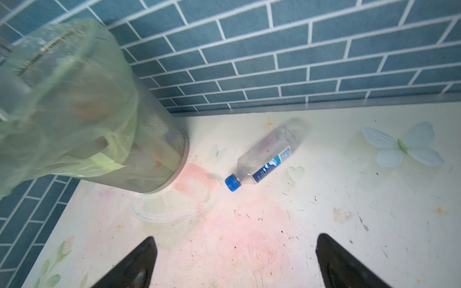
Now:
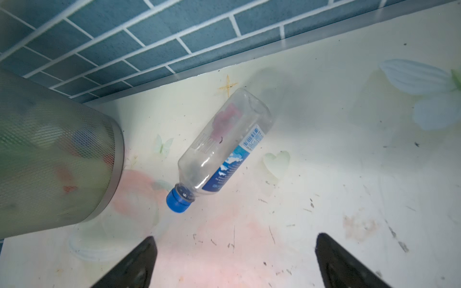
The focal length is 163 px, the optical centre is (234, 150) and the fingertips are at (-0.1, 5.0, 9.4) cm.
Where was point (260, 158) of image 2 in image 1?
[286, 168]
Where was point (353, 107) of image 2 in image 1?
[344, 148]
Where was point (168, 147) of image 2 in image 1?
[223, 153]
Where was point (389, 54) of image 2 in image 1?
[367, 124]
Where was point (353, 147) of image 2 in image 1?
[342, 170]
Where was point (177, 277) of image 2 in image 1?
[219, 236]
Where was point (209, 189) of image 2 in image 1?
[255, 178]
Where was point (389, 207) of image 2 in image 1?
[359, 205]
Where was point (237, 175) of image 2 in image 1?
[269, 177]
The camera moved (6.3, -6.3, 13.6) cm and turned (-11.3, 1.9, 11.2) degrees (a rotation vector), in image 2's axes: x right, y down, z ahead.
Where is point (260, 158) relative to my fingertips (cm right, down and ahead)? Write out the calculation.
In image 1: (286, 168)
Lens distortion: small
Corrected for the turn = (286, 168) rotated by (11.3, -1.9, -11.2) degrees = (280, 126)
Shift in y = 126 − 158 = -32 px
Pixels from centre = 126 − 150 = -24 px
Depth = (focal length × move down − pixels from centre × move ahead) ÷ shift = (163 × (-6.3) − (-24) × 13.6) ÷ (-32) = (-1026.9 − (-326.4)) ÷ (-32) = -700.5 ÷ (-32) = 21.9 cm
Right of the camera = (x − centre x) × depth ÷ focal length = (260 − 234) × 21.9 ÷ 163 = 3.5 cm
Down from the camera = (y − centre y) × depth ÷ focal length = (158 − 150) × 21.9 ÷ 163 = 1.1 cm
From the fingertips = (right, down, depth) − fingertips = (3.5, 1.1, 21.9) − (-0.1, 5.0, 9.4) = (3.6, -3.9, 12.5) cm
Would the fingertips close on that exact spot? no
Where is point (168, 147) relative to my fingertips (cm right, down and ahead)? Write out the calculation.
In image 1: (223, 153)
Lens distortion: small
Corrected for the turn = (223, 153) rotated by (11.3, -1.9, -11.2) degrees = (215, 123)
Shift in x = 215 − 168 = 47 px
Pixels from centre = 215 − 234 = -19 px
Depth = (focal length × move right − pixels from centre × move ahead) ÷ shift = (163 × 6.3 − (-19) × 13.6) ÷ 47 = (1026.9 − (-258.4)) ÷ 47 = 1285.3 ÷ 47 = 27.3 cm
Right of the camera = (x − centre x) × depth ÷ focal length = (168 − 234) × 27.3 ÷ 163 = -11.1 cm
Down from the camera = (y − centre y) × depth ÷ focal length = (147 − 150) × 27.3 ÷ 163 = -0.5 cm
From the fingertips = (right, down, depth) − fingertips = (-11.1, -0.5, 27.3) − (-0.1, 5.0, 9.4) = (-11.0, -5.5, 17.9) cm
Would the fingertips close on that exact spot? no
